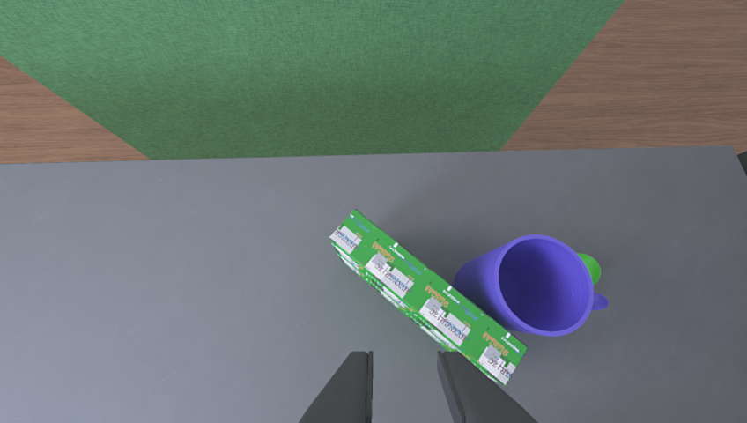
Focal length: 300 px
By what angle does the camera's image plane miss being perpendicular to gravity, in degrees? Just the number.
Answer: 18
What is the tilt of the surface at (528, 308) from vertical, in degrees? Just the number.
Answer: 0
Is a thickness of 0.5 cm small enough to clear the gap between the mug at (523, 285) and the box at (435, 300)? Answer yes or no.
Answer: yes
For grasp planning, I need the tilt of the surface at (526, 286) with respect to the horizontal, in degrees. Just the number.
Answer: 90
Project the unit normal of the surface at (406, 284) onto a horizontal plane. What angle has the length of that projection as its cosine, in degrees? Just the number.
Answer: 90
